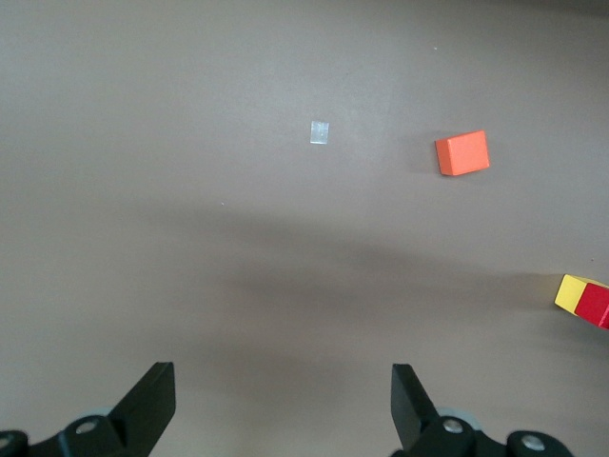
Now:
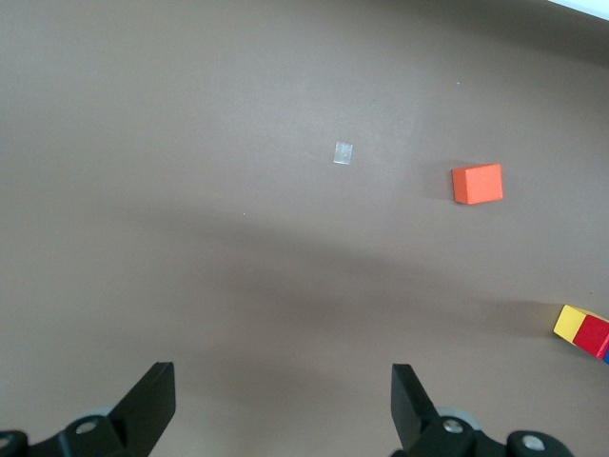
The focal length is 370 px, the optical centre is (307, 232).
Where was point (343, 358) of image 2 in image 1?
[338, 345]
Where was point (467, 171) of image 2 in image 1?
[450, 141]
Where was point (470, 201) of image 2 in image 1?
[456, 172]
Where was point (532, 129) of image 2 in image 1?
[517, 92]
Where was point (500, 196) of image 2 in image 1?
[486, 165]
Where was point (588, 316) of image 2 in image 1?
[589, 284]
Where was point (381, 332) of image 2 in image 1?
[374, 316]
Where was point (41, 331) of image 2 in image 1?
[30, 338]
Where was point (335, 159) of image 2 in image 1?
[312, 139]
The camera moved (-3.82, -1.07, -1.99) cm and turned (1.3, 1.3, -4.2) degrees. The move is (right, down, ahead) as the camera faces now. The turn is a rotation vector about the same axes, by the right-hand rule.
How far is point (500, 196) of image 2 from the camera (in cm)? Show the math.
Match in image 1: (486, 165)
Lens distortion: small
Without the rotation = (486, 165) rotated by (-1.3, -1.3, 4.2) degrees = (479, 187)
Disparity in x = 479 - 500 = -21 px
Pixels from centre = 479 - 307 = 172 px
Depth = (focal length · move right - pixels from centre · move ahead) / disparity = (370 · (-3.82) - 172 · (-1.99)) / (-21) = (-1413.4 - (-342.28)) / (-21) = -1071.12 / (-21) = 51.0 cm
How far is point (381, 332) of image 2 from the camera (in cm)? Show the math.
Match in image 1: (374, 316)
Lens distortion: small
Without the rotation = (374, 316) rotated by (-1.3, -1.3, 4.2) degrees = (359, 329)
Disparity in x = 359 - 381 = -22 px
Pixels from centre = 359 - 307 = 52 px
Depth = (focal length · move right - pixels from centre · move ahead) / disparity = (370 · (-3.82) - 52 · (-1.99)) / (-22) = (-1413.4 - (-103.48)) / (-22) = -1309.92 / (-22) = 59.5 cm
